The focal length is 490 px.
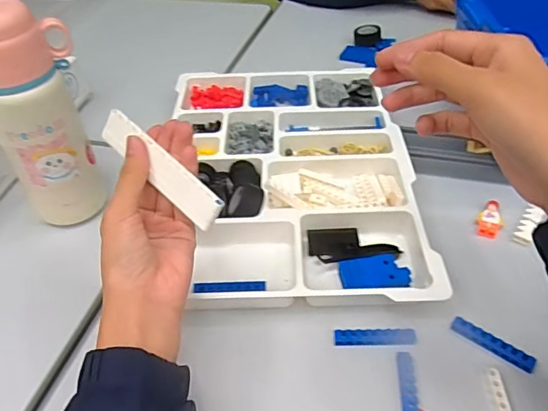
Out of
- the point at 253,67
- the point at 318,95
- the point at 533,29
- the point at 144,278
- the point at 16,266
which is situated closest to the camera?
the point at 144,278

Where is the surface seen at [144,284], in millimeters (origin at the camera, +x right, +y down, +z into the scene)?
(-84, 52, 317)

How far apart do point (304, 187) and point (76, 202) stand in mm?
227

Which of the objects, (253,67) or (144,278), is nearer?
(144,278)

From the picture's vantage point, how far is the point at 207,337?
39.2 centimetres

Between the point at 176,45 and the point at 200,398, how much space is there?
0.670m

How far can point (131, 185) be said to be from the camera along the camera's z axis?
0.338 metres

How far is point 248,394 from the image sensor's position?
0.364m

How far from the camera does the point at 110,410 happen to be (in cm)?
27.1

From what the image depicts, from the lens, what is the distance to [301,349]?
0.389 m

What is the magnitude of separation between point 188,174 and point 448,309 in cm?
24.0

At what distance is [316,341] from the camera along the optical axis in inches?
15.43

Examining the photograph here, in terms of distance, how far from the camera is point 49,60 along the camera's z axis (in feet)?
1.357

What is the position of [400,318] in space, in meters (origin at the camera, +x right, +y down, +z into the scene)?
(0.104, 0.093, 0.400)

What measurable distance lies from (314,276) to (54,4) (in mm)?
854

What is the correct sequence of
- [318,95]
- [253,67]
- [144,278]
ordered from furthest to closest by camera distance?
[253,67] > [318,95] > [144,278]

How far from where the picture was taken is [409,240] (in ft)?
1.478

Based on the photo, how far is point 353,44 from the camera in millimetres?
795

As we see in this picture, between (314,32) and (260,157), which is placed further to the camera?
(314,32)

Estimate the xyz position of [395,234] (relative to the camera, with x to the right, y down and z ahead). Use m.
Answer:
(0.113, 0.027, 0.455)

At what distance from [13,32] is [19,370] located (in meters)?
0.301

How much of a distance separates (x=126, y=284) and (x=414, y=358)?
0.728 ft

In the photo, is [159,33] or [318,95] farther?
[159,33]
